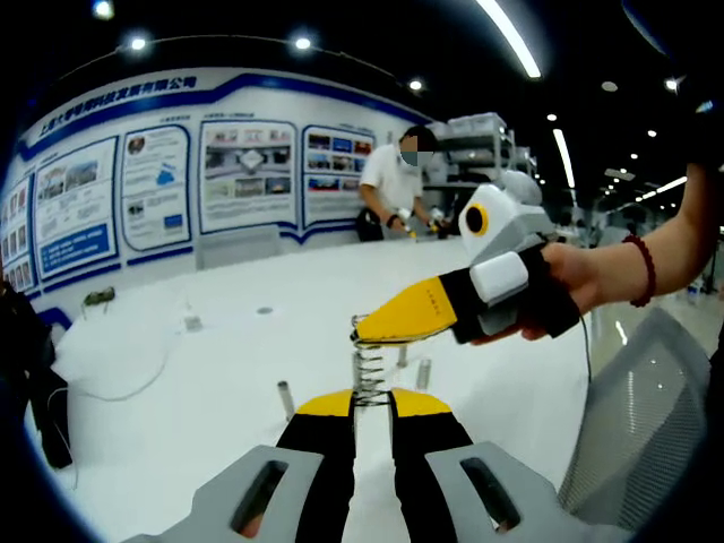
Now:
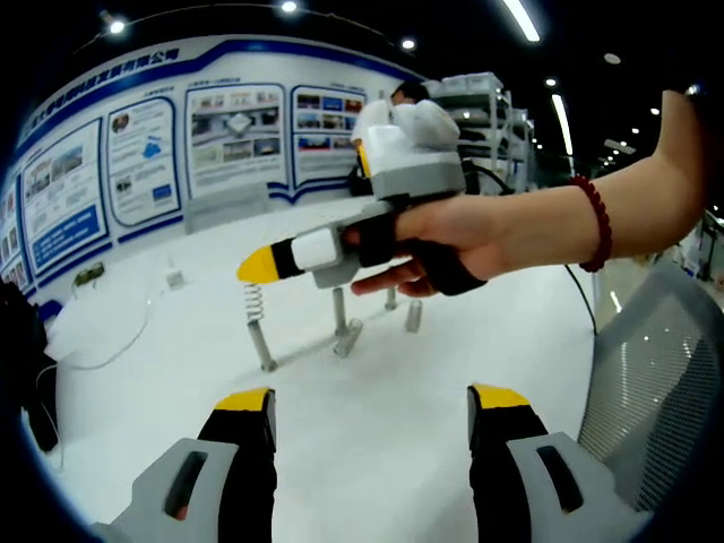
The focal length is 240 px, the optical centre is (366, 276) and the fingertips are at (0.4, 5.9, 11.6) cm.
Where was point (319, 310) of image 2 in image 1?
[339, 369]
